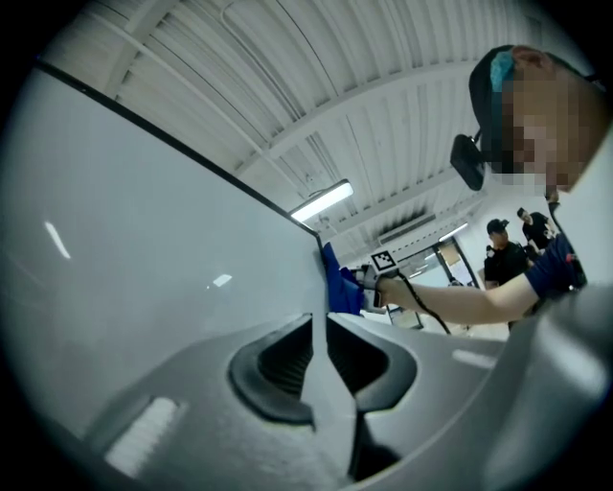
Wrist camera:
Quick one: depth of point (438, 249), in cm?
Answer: 368.1
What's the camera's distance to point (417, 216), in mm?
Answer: 2590
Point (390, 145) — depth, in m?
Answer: 1.256
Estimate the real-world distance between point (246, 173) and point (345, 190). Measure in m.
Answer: 0.963
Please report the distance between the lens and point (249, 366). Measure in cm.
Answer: 5.5
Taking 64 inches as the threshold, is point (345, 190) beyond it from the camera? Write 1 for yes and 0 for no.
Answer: 0
